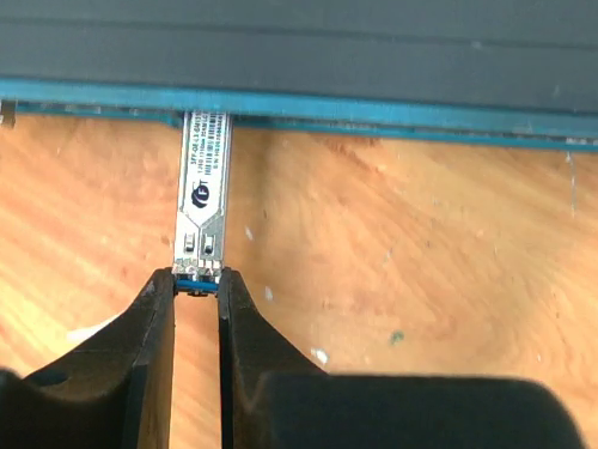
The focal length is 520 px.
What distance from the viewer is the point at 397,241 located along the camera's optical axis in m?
0.175

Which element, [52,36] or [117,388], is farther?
[52,36]

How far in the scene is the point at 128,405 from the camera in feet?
0.216

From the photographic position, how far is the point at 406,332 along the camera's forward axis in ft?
0.577

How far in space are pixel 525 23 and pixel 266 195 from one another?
0.282 ft

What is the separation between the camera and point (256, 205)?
0.172 meters

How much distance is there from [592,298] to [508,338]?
0.029m

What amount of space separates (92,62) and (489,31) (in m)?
0.100

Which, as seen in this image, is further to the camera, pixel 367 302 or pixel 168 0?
pixel 367 302

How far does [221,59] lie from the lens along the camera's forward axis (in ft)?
0.422

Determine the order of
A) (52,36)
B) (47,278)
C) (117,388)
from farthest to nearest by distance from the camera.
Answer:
1. (47,278)
2. (52,36)
3. (117,388)

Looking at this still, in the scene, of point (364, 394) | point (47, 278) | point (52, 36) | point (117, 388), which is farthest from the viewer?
point (47, 278)

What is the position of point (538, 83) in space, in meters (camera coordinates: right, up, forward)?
(0.057, 0.034, 0.133)

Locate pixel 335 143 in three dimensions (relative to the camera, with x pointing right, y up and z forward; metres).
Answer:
(0.011, 0.027, 0.173)

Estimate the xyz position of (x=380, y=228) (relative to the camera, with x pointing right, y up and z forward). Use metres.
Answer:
(0.026, -0.001, 0.175)

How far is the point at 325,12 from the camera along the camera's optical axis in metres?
0.130

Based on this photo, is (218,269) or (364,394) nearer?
(364,394)

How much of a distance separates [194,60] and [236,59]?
1.1 cm

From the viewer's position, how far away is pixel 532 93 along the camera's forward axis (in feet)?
0.436

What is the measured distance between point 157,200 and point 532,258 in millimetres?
124

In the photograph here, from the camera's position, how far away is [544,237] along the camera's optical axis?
0.583ft

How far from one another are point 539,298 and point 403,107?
0.087 m

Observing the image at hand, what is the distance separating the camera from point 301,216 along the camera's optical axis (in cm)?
17.3
